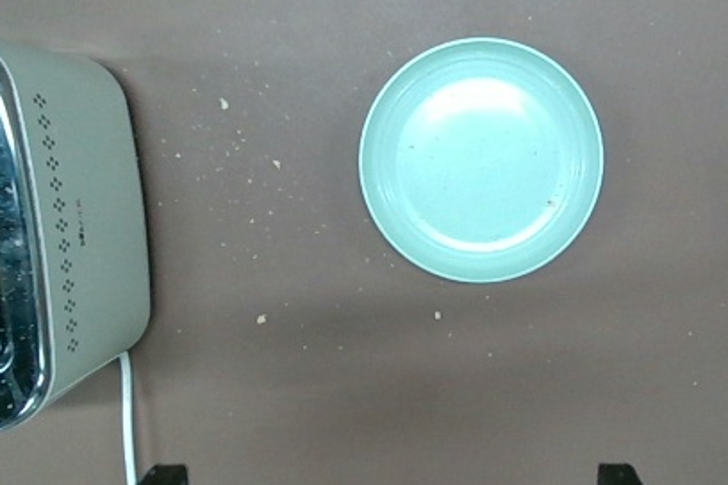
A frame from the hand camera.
In an image editor, if I drag the gripper horizontally until it overlaps the toaster, which direction, right or left, do I drag?
A: left
B: right
Answer: A
Swiping the toaster toward the gripper: right or left, from the camera's view?
A: left
B: right
Answer: B
